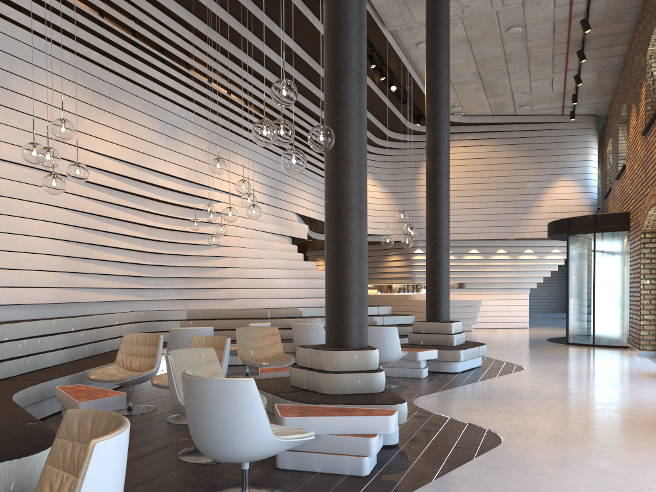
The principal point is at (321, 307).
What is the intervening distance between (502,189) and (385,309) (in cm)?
754

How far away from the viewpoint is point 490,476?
11.9 ft

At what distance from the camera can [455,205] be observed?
16559 mm

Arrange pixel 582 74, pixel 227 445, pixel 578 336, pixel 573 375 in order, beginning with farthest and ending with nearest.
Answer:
1. pixel 582 74
2. pixel 578 336
3. pixel 573 375
4. pixel 227 445

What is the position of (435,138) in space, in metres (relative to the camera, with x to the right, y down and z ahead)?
(1.79, -2.63, 8.83)

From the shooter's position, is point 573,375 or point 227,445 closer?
point 227,445

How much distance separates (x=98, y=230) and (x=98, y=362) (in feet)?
5.71

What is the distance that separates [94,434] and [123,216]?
597cm

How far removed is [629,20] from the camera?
10361 mm

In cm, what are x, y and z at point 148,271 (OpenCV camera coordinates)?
(-265, -54, 867)

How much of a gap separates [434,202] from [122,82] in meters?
4.78

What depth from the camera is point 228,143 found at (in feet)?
31.3

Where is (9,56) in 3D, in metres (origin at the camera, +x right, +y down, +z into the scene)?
(-3.13, -2.52, 5.68)

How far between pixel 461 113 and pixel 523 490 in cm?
1413

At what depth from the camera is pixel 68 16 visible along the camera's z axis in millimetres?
6410

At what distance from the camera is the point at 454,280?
17593 millimetres

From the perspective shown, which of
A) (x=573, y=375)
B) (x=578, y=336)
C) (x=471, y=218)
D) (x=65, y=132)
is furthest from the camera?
(x=471, y=218)

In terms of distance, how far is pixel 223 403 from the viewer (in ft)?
9.38

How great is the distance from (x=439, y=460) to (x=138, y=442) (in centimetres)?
235

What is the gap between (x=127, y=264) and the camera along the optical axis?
26.3ft

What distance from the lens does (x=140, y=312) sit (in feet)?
29.1

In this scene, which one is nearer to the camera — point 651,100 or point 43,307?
point 43,307

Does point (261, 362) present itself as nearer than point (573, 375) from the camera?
Yes
